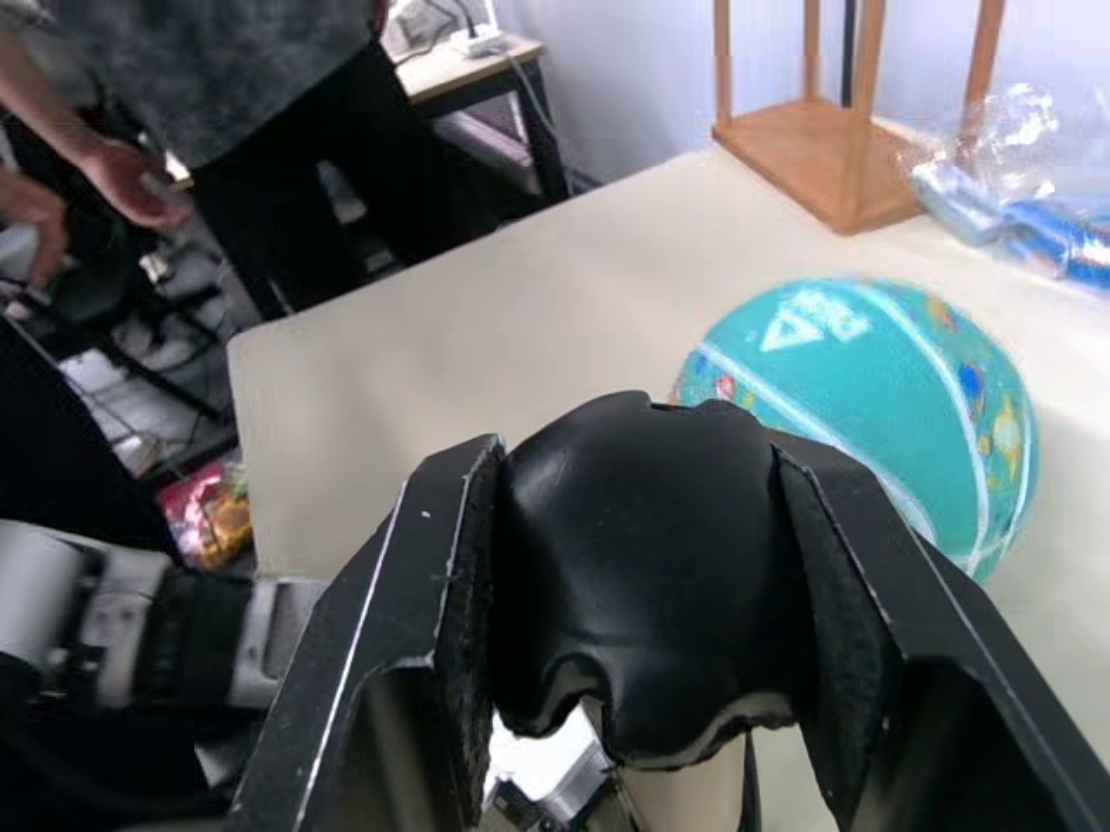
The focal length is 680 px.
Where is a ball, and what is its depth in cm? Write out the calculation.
Position in the image: (869, 368)
Edge pixels: (737, 309), (1034, 484)
Size in pixels = √((1034 - 737)² + (484 - 309)²) = 345 px
Real size ≈ 15.2 cm
Depth = focal length · real size / size in pixels = 680 · 15.2 / 345 = 30.0 cm
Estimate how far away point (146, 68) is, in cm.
84.1
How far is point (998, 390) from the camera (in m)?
0.282
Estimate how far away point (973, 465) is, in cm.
26.9
